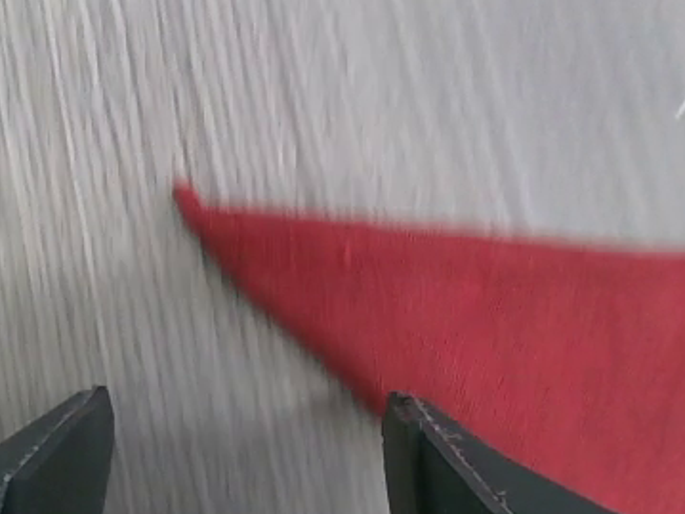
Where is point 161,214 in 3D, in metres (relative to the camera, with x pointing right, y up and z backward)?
(-0.041, 0.009, -0.168)

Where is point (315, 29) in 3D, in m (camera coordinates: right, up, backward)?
(-0.008, 0.060, -0.205)

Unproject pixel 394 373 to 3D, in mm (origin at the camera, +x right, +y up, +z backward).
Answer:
(12, -28, -182)

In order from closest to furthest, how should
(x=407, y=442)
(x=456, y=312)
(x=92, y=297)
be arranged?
(x=407, y=442), (x=92, y=297), (x=456, y=312)

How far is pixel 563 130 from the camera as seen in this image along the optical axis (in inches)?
9.50

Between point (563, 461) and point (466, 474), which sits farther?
point (563, 461)

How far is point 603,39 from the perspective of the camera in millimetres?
263

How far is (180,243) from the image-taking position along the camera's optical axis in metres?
0.168

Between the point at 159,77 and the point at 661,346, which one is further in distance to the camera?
the point at 661,346

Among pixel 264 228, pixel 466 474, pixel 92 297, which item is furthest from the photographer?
pixel 264 228

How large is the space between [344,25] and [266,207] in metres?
0.061

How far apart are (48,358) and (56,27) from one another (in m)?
0.076

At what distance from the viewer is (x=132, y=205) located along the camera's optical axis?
0.165 meters

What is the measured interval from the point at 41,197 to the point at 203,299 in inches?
1.63

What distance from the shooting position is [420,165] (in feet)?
0.687

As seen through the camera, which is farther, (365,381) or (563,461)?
(563,461)

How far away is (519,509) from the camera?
0.088 metres

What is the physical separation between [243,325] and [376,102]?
0.075 m

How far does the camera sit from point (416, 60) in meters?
0.220

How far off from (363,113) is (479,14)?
0.195ft

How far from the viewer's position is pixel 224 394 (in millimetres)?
163

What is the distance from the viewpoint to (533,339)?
0.208 metres

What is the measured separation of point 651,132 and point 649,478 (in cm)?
11.4
